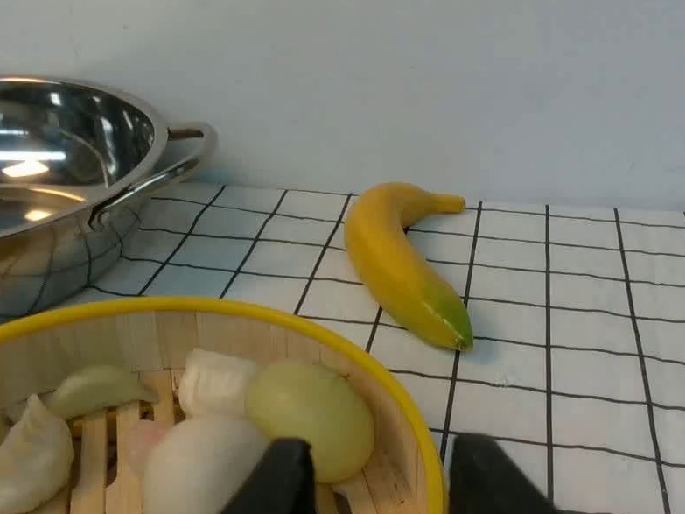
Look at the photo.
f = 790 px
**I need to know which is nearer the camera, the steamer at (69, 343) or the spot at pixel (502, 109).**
The steamer at (69, 343), I think.

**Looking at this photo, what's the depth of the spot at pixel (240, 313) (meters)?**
The camera is 0.365m from the spot at pixel (240, 313).

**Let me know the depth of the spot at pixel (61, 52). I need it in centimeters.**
It's roughly 59.2cm from the lens.

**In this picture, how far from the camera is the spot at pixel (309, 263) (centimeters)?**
It's 51.7cm away.

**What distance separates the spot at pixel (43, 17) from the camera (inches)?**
About 22.8in.

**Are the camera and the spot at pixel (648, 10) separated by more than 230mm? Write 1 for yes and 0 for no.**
1

